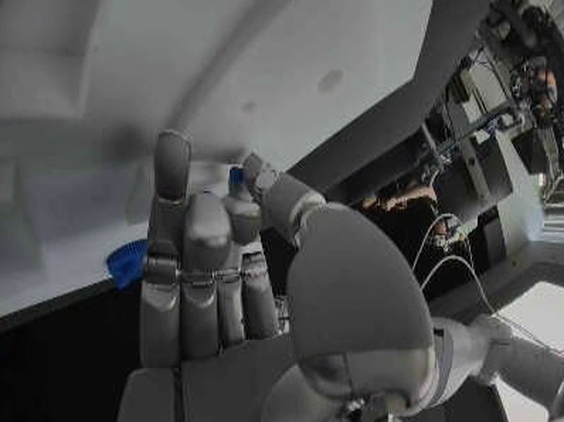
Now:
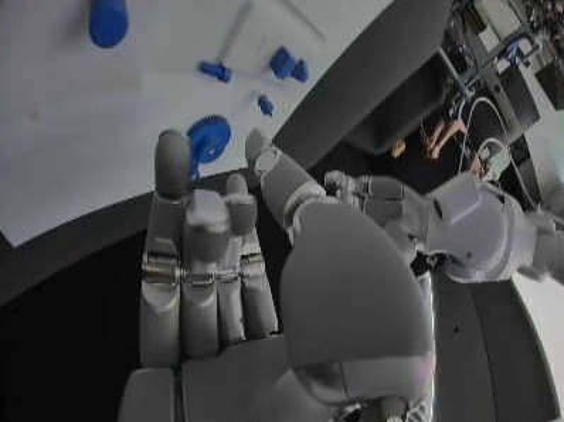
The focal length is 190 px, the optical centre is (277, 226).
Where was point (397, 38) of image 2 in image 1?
[370, 133]
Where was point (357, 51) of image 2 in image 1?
[317, 153]
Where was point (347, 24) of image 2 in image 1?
[299, 143]
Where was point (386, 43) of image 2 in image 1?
[355, 139]
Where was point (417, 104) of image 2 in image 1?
[390, 164]
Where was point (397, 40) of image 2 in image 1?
[369, 134]
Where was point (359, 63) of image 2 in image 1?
[320, 159]
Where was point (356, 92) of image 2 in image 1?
[318, 177]
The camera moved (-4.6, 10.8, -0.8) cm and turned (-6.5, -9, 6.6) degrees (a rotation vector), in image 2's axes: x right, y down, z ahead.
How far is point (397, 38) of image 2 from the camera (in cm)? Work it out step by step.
In image 1: (370, 133)
Lens distortion: too large to triangulate
Depth by eye ≈ 24.9 cm
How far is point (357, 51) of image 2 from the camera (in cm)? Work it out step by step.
In image 1: (317, 153)
Lens distortion: too large to triangulate
Depth by eye ≈ 24.1 cm
